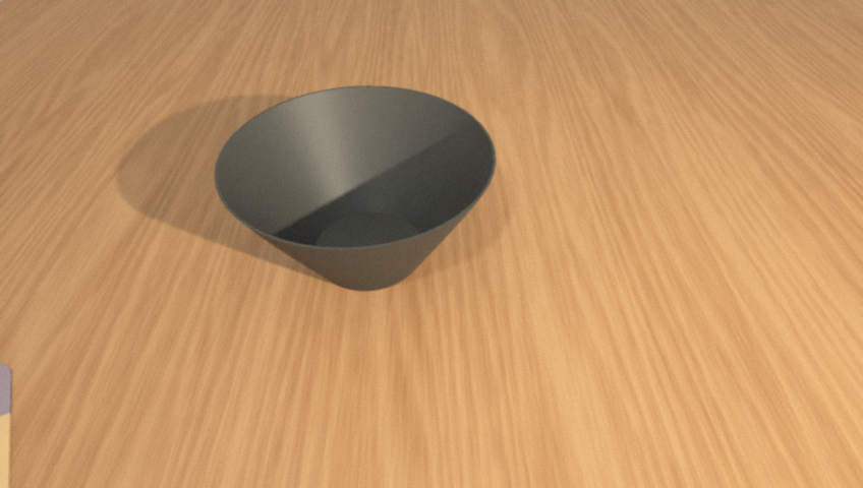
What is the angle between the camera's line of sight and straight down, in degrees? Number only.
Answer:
46
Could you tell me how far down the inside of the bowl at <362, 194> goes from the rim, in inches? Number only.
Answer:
2.2
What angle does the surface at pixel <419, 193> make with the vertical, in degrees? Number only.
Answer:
29
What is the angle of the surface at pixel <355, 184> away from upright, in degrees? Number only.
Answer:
30
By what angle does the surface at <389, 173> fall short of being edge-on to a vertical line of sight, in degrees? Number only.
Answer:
29
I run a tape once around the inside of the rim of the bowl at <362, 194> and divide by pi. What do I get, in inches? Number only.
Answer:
4.5
